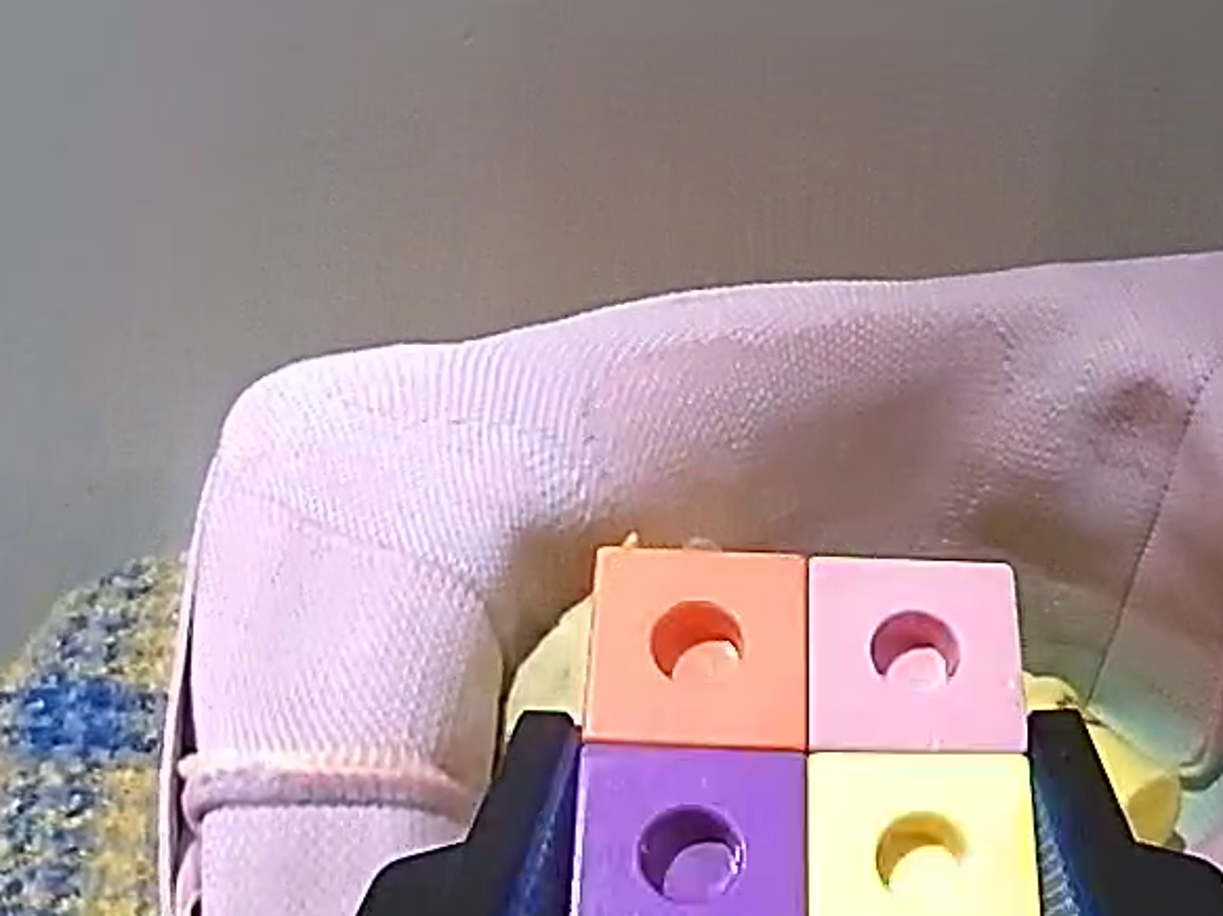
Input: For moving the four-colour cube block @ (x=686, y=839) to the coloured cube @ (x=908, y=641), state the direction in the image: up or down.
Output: Up.
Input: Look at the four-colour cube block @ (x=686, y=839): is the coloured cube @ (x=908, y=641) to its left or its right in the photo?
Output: Right.
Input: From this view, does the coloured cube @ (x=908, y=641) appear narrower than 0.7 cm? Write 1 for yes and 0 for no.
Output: 0
